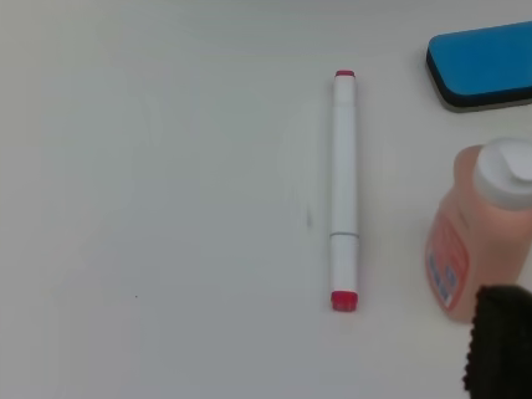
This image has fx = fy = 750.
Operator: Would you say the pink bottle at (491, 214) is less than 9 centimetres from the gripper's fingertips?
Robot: nope
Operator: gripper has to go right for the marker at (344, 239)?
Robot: yep
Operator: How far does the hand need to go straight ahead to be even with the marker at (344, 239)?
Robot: To be level with the marker at (344, 239), the gripper must still advance 0.233 metres.
